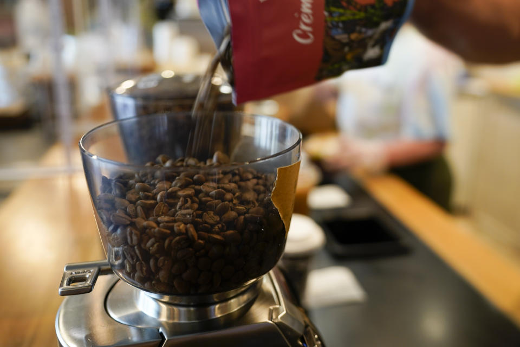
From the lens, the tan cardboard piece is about fifty-one centimetres away.
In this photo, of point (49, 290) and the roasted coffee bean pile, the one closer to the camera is the roasted coffee bean pile.
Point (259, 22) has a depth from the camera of fifty-two centimetres.
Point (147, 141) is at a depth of fifty-seven centimetres.
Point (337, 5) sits fifty-four centimetres from the camera.
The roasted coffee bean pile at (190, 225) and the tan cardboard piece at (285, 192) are eight centimetres apart.
